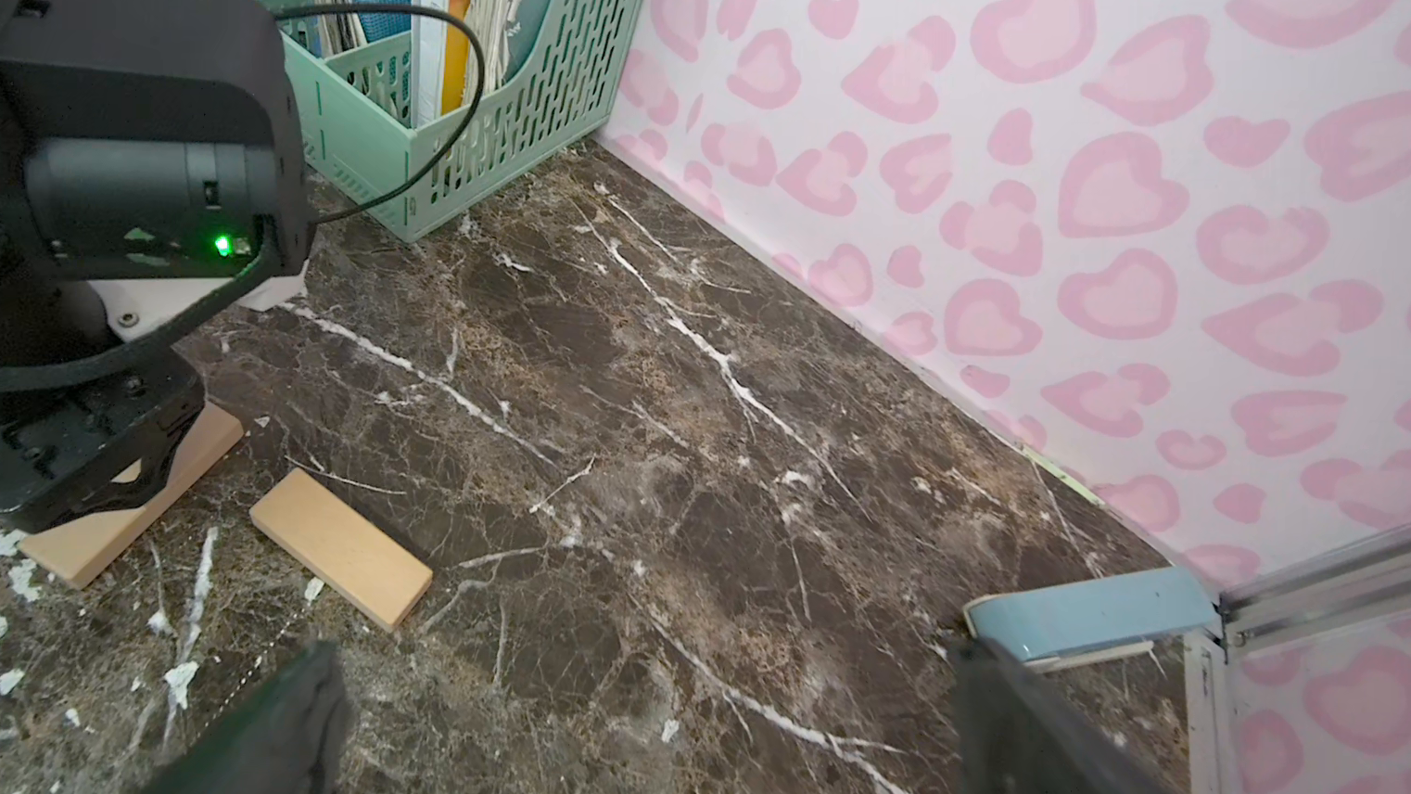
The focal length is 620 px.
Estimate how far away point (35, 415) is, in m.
0.21
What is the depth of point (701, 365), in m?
0.47
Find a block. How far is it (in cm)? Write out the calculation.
Location: (299, 514)
Edges: (269, 491), (414, 604)
Span in pixels = √((414 - 269)² + (604 - 491)²) = 184 px
Physical span ≈ 9.1 cm
Distance from the camera = focal length × physical span / span in pixels = 620 × 9.1 / 184 = 30.7 cm
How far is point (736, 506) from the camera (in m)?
0.40
